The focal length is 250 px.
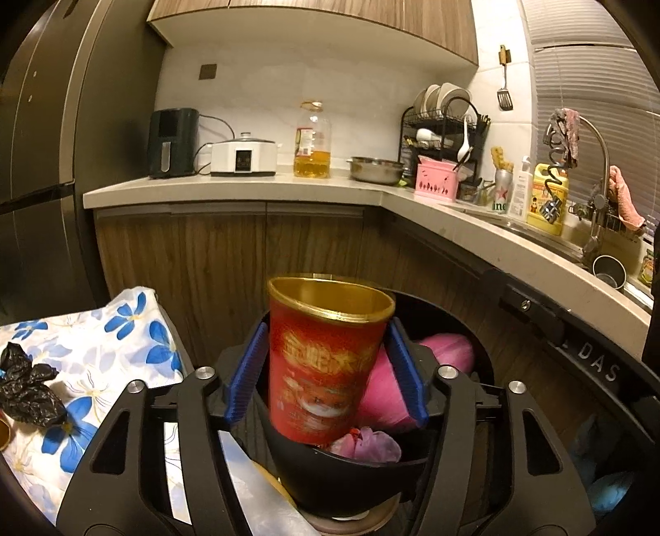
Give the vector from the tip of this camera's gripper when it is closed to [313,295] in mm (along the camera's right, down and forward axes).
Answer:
(-8, -16, 14)

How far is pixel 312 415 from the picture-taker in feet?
0.349

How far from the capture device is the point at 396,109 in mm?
1155

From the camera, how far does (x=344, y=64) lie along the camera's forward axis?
100.1cm

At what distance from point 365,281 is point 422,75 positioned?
1.254 m

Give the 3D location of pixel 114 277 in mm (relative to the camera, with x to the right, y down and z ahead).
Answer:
(-737, 51, 638)

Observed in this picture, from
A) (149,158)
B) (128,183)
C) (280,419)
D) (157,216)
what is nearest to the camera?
(280,419)

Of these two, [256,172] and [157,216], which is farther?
[256,172]

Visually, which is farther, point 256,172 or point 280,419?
point 256,172

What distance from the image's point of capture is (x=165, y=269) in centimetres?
67.7

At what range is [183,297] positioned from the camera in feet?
2.379

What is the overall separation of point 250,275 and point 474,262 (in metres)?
0.614

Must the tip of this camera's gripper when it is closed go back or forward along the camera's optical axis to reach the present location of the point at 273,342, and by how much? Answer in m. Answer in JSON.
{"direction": "back", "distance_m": 0.018}

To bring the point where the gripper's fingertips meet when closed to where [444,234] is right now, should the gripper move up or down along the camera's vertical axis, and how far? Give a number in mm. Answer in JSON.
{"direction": "up", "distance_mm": 89}

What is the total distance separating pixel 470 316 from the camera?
0.399 m

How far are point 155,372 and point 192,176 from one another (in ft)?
2.827

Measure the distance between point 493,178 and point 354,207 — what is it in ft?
2.257

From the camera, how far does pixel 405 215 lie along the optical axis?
0.587 m

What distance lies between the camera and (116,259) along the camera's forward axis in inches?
24.39

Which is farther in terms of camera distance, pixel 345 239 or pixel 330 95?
pixel 330 95

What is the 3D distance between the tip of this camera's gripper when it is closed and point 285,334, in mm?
32

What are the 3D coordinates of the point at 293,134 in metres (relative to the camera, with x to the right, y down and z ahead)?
(-0.164, -0.625, 1.107)

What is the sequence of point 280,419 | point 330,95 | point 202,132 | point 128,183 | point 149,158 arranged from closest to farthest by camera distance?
point 280,419
point 128,183
point 149,158
point 202,132
point 330,95

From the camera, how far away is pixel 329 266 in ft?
2.618

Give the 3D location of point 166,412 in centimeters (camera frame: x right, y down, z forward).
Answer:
(-5.7, 5.3, 6.4)

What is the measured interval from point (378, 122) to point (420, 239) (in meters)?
0.915

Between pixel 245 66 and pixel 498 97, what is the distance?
3.925ft
